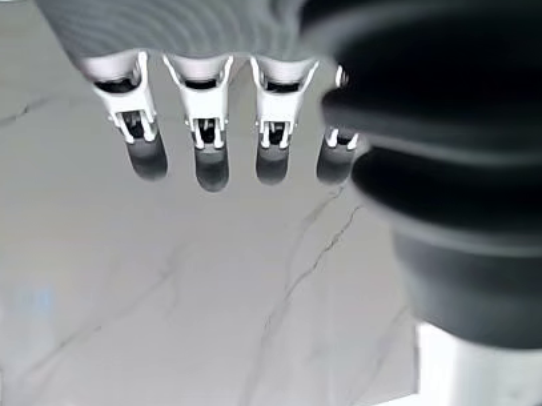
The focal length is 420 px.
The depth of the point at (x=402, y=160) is 2.7 inches.
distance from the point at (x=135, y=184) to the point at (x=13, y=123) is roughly 10.0 inches
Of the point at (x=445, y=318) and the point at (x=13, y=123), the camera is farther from the point at (x=13, y=123).
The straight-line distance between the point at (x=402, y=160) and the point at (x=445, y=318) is 1.1 inches.
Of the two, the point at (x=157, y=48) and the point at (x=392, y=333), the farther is the point at (x=392, y=333).
